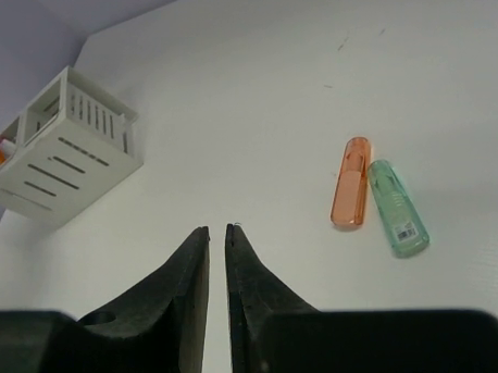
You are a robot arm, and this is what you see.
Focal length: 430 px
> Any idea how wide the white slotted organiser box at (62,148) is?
153 mm wide.
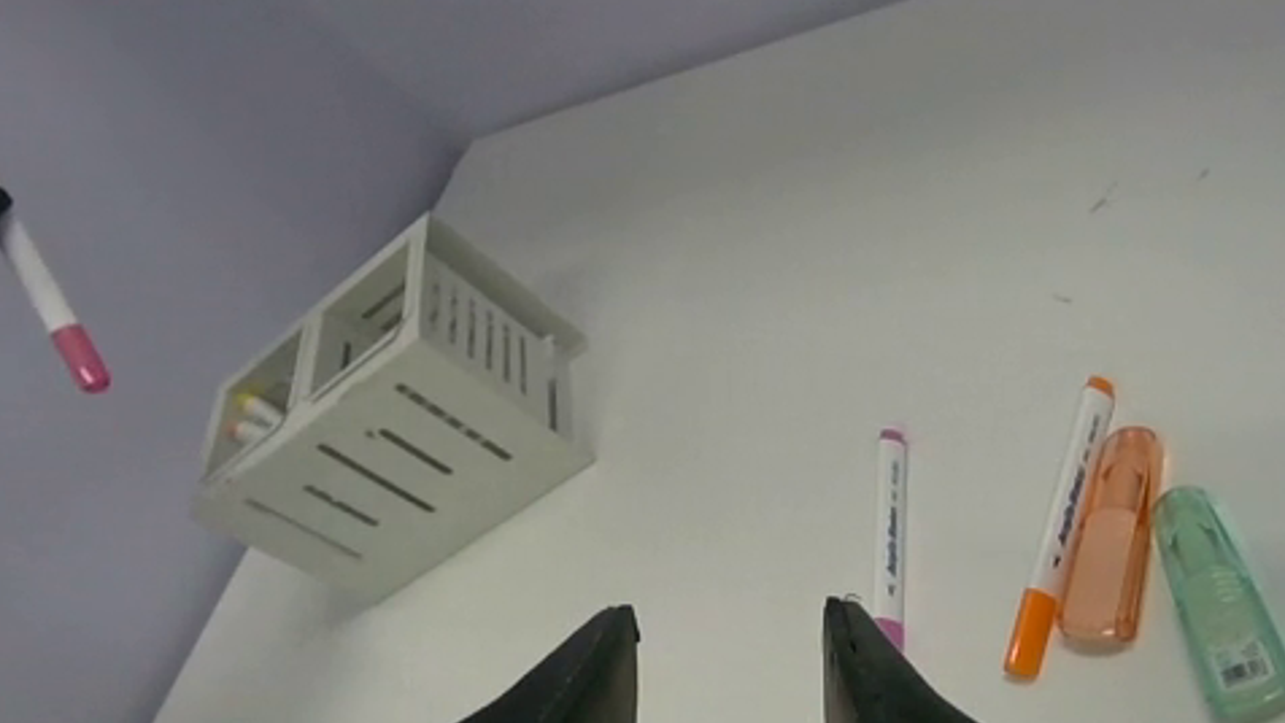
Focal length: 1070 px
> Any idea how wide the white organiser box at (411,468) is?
216 mm wide.
